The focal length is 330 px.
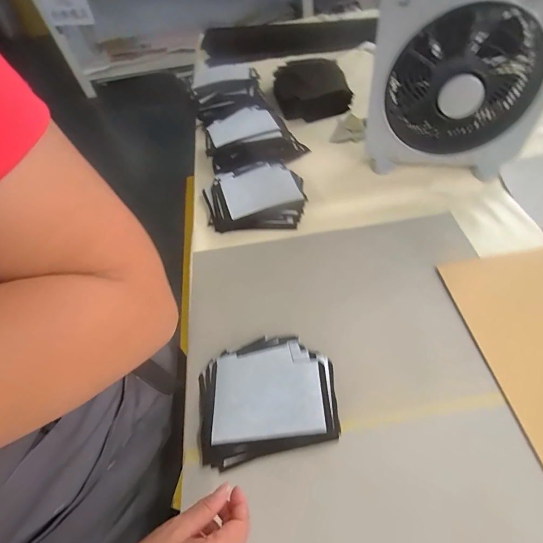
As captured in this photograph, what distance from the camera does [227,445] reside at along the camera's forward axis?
0.452m

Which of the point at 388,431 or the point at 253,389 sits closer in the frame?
the point at 388,431

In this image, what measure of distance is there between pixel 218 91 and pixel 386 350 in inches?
30.79

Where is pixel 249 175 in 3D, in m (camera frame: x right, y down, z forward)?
(-0.046, -0.211, 0.729)

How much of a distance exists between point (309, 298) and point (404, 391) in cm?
22.8

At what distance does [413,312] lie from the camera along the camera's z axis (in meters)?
0.567

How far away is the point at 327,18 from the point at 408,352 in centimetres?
140.6

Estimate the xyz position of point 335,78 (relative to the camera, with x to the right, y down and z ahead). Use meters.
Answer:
(0.179, -0.538, 0.900)

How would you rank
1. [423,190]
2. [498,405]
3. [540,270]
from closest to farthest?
[498,405] → [540,270] → [423,190]

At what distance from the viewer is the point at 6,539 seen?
279 millimetres

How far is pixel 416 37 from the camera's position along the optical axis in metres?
0.543

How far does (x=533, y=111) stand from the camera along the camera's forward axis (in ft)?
1.816

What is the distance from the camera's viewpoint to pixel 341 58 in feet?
3.821

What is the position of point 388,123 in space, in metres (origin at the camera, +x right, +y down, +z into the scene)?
(0.259, -0.326, 0.705)

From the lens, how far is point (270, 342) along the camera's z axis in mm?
532

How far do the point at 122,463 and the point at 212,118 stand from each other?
0.754 m

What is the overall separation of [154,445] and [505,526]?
0.456 meters

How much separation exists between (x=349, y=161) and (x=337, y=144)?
7.0 centimetres

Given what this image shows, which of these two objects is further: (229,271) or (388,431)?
(229,271)

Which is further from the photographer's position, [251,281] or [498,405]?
[251,281]

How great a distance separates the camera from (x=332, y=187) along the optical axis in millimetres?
762

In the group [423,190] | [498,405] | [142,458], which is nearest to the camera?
[498,405]

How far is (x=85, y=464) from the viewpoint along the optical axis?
34.6cm
